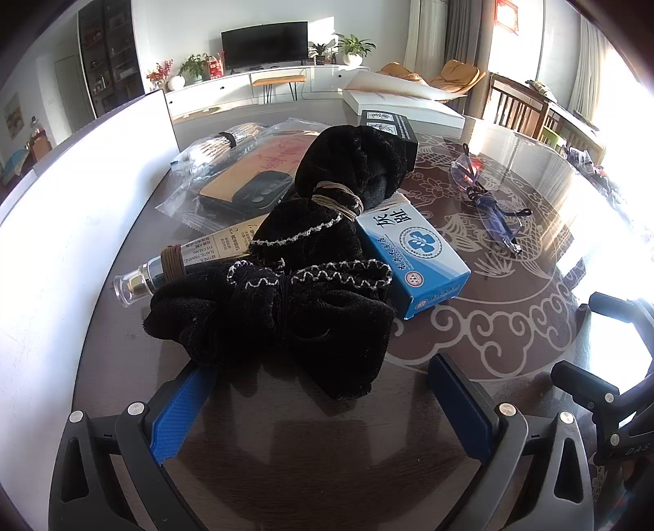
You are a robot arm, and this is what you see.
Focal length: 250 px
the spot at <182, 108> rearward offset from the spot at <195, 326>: 184.1 cm
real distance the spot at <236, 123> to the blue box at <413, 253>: 36.2 cm
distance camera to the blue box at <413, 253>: 12.3 cm
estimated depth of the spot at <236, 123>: 32.5 cm
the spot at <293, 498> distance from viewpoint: 7.8 cm
